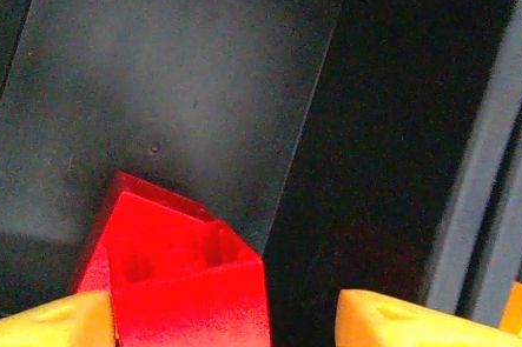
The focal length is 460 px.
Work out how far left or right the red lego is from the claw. About 6 mm left.
